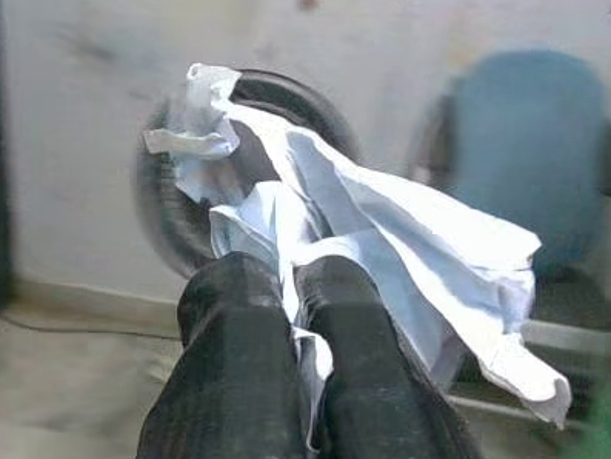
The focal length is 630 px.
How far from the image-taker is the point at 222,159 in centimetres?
13.3

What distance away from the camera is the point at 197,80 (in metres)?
0.14

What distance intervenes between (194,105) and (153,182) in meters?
0.63

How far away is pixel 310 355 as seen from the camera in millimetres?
70

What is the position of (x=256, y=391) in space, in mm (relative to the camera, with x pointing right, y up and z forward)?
(-5, -16, 60)

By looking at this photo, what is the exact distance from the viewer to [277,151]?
12.2 cm

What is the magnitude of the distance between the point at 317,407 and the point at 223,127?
8.2 centimetres

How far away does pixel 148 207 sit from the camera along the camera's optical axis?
751mm

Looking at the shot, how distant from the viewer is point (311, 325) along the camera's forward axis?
77mm

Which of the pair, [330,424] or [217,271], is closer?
[330,424]

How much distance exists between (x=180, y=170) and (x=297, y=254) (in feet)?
0.15

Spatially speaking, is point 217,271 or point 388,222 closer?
point 217,271

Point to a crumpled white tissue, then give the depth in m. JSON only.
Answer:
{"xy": [359, 234], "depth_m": 0.118}

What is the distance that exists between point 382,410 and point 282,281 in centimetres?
3.8

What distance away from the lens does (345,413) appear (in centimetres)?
6.2

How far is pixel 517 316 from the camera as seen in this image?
4.35 inches

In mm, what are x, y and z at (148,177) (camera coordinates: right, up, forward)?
(-191, 63, 745)

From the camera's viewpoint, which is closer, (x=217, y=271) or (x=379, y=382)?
(x=379, y=382)
